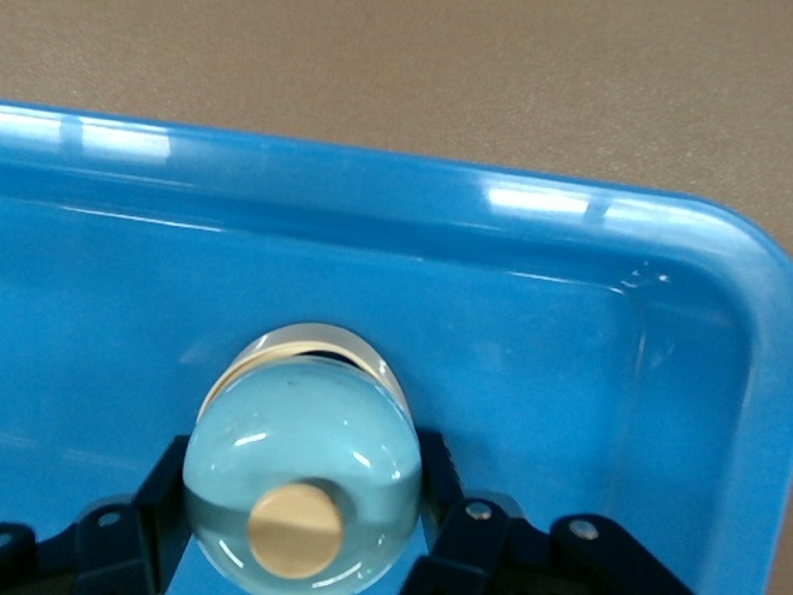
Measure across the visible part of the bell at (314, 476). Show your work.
Physical size ≈ 5.5 cm
Opposite edges: (183, 476), (420, 476)
Apparent size = 420 - 183 = 237 px
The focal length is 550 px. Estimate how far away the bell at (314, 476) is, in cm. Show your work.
Depth = focal length · physical size / apparent size = 550 · 5.5 / 237 = 12.8 cm
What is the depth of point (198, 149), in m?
0.117
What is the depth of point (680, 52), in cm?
13.8
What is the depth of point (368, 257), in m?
0.147
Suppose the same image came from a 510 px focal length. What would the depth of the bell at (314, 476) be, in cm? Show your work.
Depth = focal length · physical size / apparent size = 510 · 5.5 / 237 = 11.8 cm
